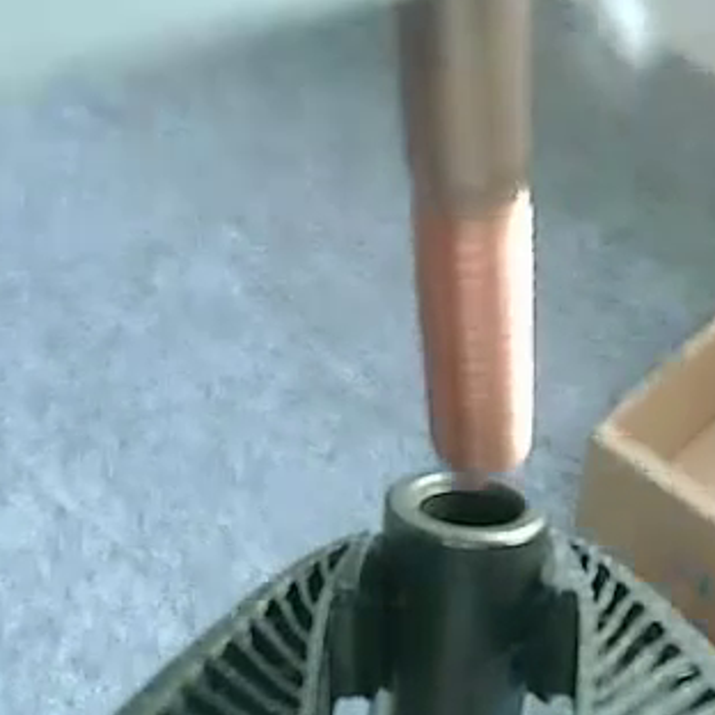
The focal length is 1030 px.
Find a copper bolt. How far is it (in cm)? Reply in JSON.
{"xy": [466, 30], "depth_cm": 7.1}
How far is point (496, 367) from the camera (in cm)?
9.9
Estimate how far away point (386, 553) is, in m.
0.116
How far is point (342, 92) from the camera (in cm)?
52.8
